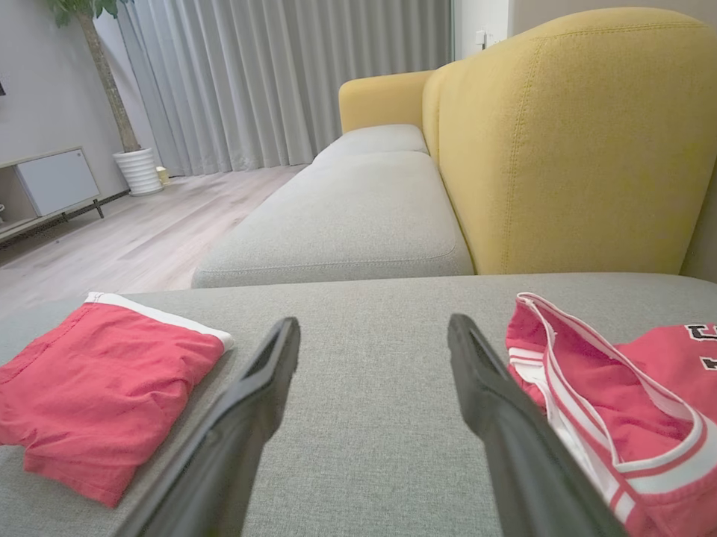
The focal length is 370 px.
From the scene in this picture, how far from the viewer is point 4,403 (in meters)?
0.278

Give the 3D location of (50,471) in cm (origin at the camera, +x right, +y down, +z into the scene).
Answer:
(-21.7, 14.3, 24.5)

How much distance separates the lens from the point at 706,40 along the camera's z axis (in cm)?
44.9

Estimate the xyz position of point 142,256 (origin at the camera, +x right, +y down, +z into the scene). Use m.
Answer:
(-1.078, -0.056, 1.863)

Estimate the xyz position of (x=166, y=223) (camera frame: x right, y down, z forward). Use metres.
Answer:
(-1.220, -0.285, 2.398)

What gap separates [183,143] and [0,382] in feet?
13.747

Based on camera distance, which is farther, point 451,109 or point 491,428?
point 451,109

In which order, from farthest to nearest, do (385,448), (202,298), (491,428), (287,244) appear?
(287,244), (202,298), (385,448), (491,428)

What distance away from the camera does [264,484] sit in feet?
0.791

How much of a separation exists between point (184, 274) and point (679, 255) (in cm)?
163.0

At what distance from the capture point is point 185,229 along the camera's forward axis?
2222 millimetres

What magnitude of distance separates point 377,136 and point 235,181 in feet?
5.921

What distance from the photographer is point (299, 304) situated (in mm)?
464

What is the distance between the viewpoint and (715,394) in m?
0.225

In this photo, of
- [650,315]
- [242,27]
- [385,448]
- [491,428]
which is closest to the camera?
[491,428]

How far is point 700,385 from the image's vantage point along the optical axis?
232 millimetres

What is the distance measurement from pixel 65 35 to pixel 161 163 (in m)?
1.338

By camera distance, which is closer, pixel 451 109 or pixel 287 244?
pixel 287 244

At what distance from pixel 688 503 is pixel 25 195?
301.2cm

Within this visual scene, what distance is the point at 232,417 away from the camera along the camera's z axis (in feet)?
0.238

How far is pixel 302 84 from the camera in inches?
141.76

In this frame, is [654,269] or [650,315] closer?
[650,315]

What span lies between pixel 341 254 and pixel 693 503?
1.921ft
